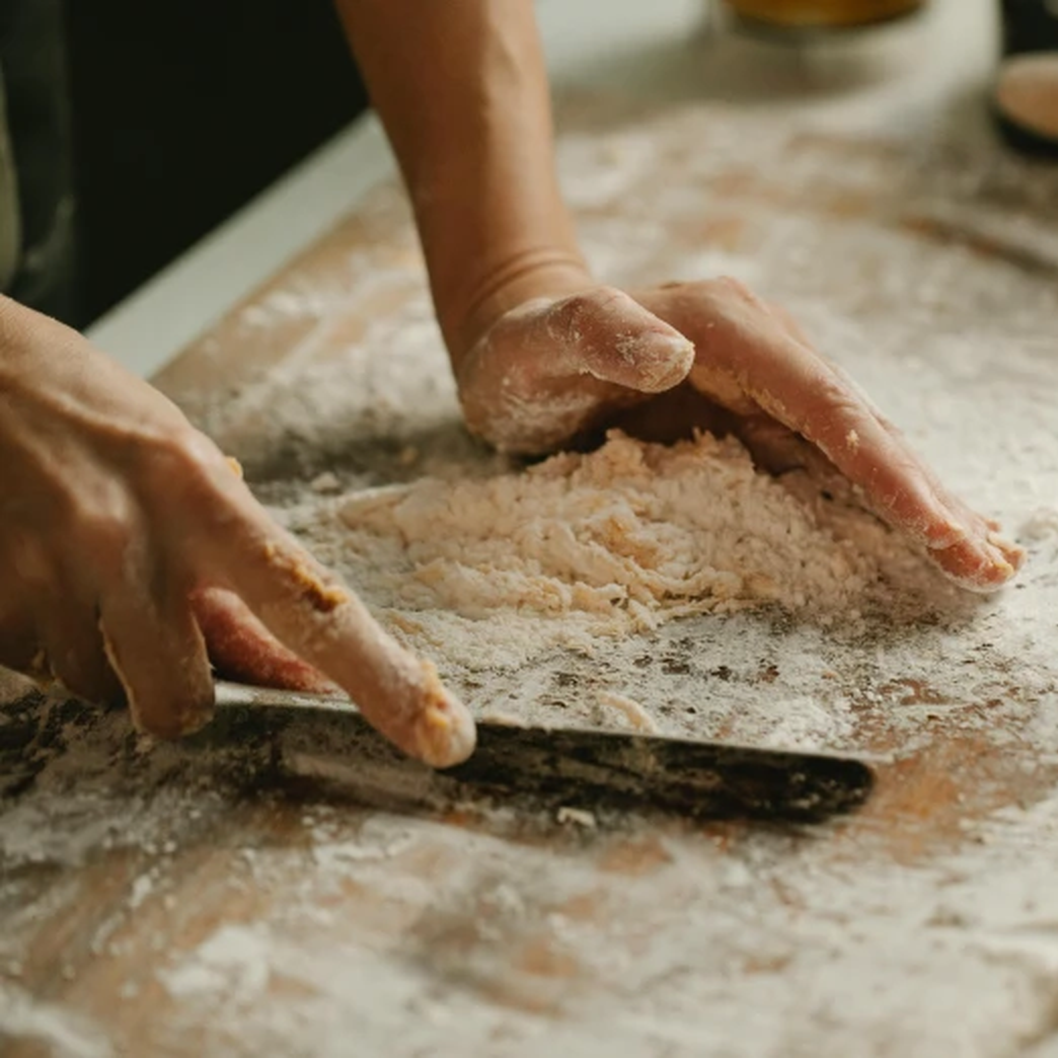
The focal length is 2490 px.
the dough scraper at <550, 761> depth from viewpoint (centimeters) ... 63
